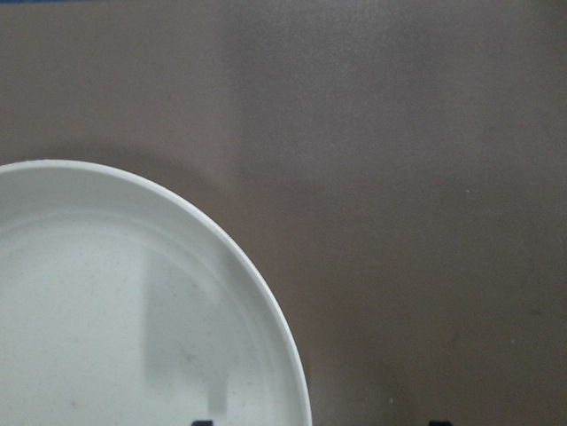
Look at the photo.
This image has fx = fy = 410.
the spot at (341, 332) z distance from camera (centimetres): 17.0
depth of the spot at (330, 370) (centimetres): 16.9
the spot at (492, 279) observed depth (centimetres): 16.5
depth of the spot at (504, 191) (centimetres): 16.7
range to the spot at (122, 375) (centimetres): 17.6
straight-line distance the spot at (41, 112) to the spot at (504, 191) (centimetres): 20.6
